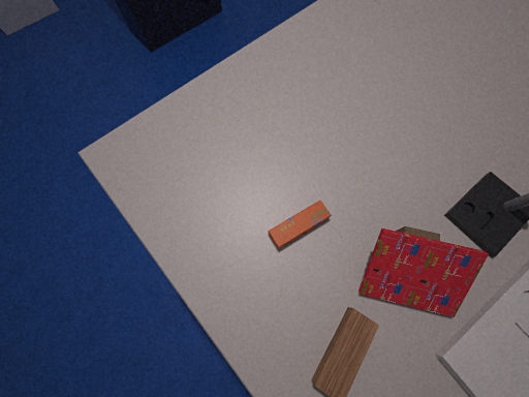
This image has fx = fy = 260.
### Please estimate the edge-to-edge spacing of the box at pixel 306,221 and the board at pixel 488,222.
15 cm.

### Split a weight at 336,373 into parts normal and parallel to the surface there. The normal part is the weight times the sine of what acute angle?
90°.

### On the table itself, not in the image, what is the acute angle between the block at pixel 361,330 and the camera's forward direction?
34°.

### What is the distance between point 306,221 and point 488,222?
24 cm.

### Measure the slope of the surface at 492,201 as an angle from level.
0°.

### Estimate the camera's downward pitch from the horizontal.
70°.

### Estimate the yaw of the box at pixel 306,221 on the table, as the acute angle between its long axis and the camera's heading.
59°.

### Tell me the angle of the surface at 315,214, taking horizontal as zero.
0°.

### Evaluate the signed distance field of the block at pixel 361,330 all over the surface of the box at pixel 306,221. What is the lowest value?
10 cm.

